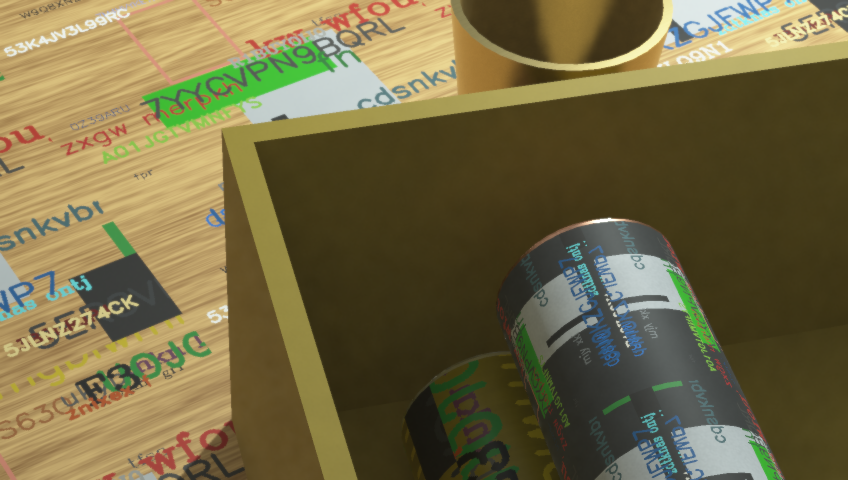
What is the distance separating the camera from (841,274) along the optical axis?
656 millimetres

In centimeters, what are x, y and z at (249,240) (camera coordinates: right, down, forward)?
(-4.6, 0.0, 53.3)

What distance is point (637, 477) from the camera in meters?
0.502

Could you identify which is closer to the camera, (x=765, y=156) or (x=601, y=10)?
(x=765, y=156)

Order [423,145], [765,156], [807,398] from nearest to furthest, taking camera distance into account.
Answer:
1. [423,145]
2. [765,156]
3. [807,398]

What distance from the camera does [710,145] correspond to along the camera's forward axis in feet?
1.964

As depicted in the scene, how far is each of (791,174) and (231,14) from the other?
0.258m

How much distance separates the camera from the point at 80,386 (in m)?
0.645

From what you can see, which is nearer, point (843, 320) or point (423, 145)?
point (423, 145)

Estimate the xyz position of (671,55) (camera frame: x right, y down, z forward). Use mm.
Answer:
(94, -70, 777)

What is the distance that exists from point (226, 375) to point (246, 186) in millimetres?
127

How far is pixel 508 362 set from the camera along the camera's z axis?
585 millimetres

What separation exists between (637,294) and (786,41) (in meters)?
0.277

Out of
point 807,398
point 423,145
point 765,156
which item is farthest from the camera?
point 807,398

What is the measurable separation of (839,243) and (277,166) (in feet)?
0.631

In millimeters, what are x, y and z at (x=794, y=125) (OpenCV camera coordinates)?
(109, -34, 602)

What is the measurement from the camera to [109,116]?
2.422 ft

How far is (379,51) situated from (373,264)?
7.55 inches

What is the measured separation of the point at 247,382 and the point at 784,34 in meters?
0.304

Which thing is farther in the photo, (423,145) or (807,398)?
(807,398)

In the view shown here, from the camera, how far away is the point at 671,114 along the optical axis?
0.586 metres

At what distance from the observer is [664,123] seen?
58.7cm

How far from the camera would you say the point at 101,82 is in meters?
0.752
